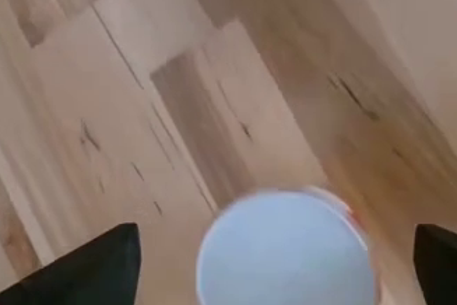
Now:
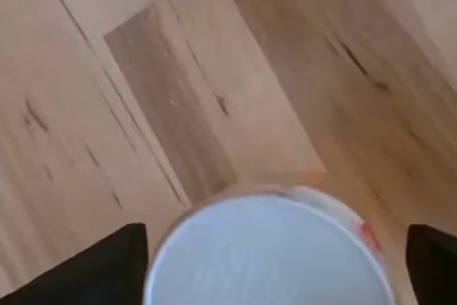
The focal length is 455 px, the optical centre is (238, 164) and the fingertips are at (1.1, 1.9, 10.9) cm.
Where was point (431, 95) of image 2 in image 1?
[412, 122]
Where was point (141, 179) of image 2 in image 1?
[178, 189]
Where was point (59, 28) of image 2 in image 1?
[113, 67]
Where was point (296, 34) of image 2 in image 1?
[305, 75]
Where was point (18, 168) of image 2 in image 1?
[75, 181]
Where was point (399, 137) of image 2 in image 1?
[387, 155]
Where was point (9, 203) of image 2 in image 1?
[66, 210]
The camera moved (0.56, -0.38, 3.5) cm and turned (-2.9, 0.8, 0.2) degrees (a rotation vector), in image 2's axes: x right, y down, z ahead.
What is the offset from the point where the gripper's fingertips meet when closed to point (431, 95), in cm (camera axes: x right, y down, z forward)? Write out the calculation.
Same point in image 1: (412, 122)
Lens distortion: small
Corrected for the turn = (412, 122) rotated by (2.9, -0.8, -0.2) degrees = (406, 98)
Shift in x = 406 − 431 = -25 px
Pixels from centre = 406 − 238 = 168 px
Depth = (focal length × move right − pixels from centre × move ahead) ÷ shift = (455 × 0.56 − 168 × 3.5) ÷ (-25) = (254.8 − 588) ÷ (-25) = -333.2 ÷ (-25) = 13.3 cm
Right of the camera = (x − centre x) × depth ÷ focal length = (431 − 238) × 13.3 ÷ 455 = 5.6 cm
Down from the camera = (y − centre y) × depth ÷ focal length = (95 − 164) × 13.3 ÷ 455 = -2.0 cm
Offset = (right, down, depth) − fingertips = (5.6, -2.0, 13.3) − (1.1, 1.9, 10.9) = (4.5, -3.9, 2.4) cm
Between the fingers? no
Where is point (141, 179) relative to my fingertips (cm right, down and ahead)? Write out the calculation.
Same point in image 1: (178, 189)
Lens distortion: small
Corrected for the turn = (178, 189) rotated by (2.9, -0.8, -0.2) degrees = (172, 166)
Shift in x = 172 − 141 = 31 px
Pixels from centre = 172 − 238 = -66 px
Depth = (focal length × move right − pixels from centre × move ahead) ÷ shift = (455 × 0.56 − (-66) × 3.5) ÷ 31 = (254.8 − (-231)) ÷ 31 = 485.8 ÷ 31 = 15.7 cm
Right of the camera = (x − centre x) × depth ÷ focal length = (141 − 238) × 15.7 ÷ 455 = -3.3 cm
Down from the camera = (y − centre y) × depth ÷ focal length = (179 − 164) × 15.7 ÷ 455 = 0.5 cm
Offset = (right, down, depth) − fingertips = (-3.3, 0.5, 15.7) − (1.1, 1.9, 10.9) = (-4.4, -1.4, 4.8) cm
Between the fingers? no
